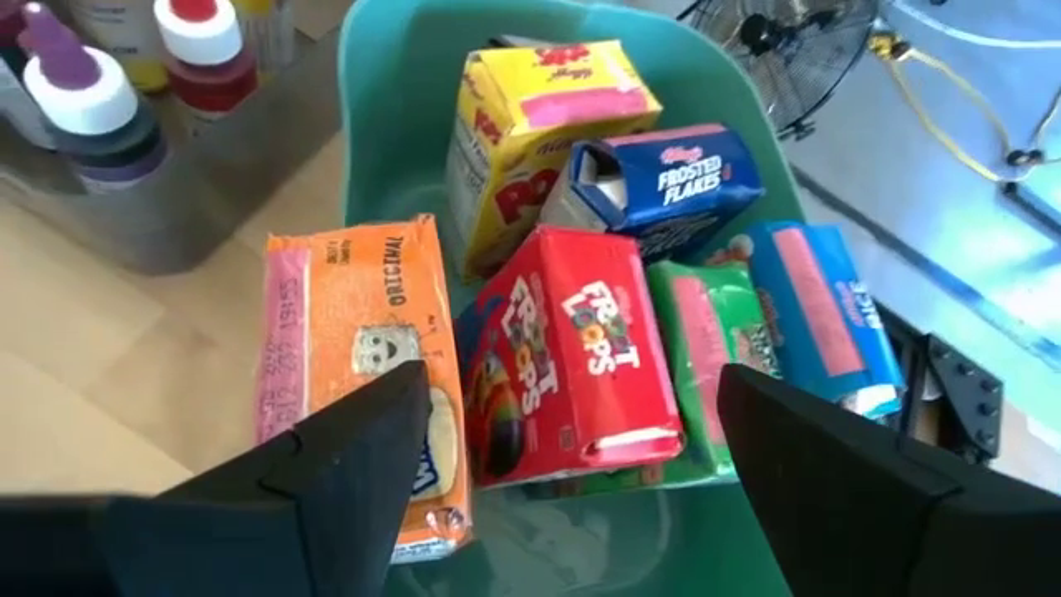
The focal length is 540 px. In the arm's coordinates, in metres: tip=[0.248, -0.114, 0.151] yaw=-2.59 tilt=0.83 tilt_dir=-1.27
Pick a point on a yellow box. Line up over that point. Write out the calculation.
Yellow box: at (539, 115)
Where the gripper would land: (498, 447)
Gap right in the image ≈ 0.006 m
Gap up in the image ≈ 0.114 m
Image right, in the arm's axes = (cos(yaw), sin(yaw)) = (cos(-2.59), sin(-2.59)) = (-0.852, -0.524)
Image up, in the arm's axes = (-sin(yaw), cos(yaw)) = (0.524, -0.852)
Move = gap right × image right + gap up × image up = 0.006 × (-0.852, -0.524) + 0.114 × (0.524, -0.852) = (0.055, -0.100) m
New position = tip + move = (0.248, -0.114) + (0.055, -0.100) = (0.303, -0.214) m
Distance to move = √(0.055² + (-0.100)²) = 0.114 m
Lined up before moving (within 0.02 m)? 0.114 ≥ 0.02, so no
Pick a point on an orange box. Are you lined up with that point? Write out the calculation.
Orange box: at (353, 368)
Where the gripper would land: (498, 447)
Gap right in the image ≈ -0.046 m
Gap up in the image ≈ 0.012 m
Image right, in the arm's axes = (cos(yaw), sin(yaw)) = (cos(-2.59), sin(-2.59)) = (-0.852, -0.524)
Image up, in the arm's axes = (-sin(yaw), cos(yaw)) = (0.524, -0.852)
Move = gap right × image right + gap up × image up = -0.046 × (-0.852, -0.524) + 0.012 × (0.524, -0.852) = (0.045, 0.014) m
New position = tip + move = (0.248, -0.114) + (0.045, 0.014) = (0.293, -0.100) m
Distance to move = √(0.045² + 0.014²) = 0.047 m
Lined up (within 0.02 m)? 0.047 ≥ 0.02, so no
